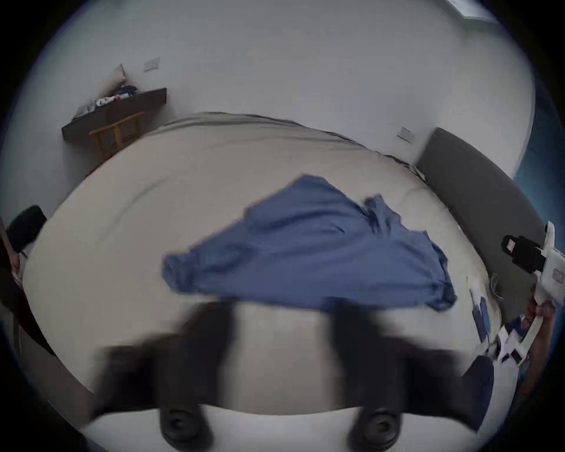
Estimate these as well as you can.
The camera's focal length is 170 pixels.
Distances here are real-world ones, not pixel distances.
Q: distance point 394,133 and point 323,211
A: Approx. 125.7 cm.
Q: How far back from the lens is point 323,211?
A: Approx. 40.0 cm.
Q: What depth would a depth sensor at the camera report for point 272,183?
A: Approx. 45.9 cm.
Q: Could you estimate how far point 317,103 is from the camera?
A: Approx. 96.0 cm.
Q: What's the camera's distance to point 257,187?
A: Approx. 43.3 cm.
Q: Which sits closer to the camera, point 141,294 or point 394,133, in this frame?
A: Point 141,294.
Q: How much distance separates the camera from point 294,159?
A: Approx. 60.7 cm.
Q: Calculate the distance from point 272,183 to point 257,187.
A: Approx. 5.0 cm.
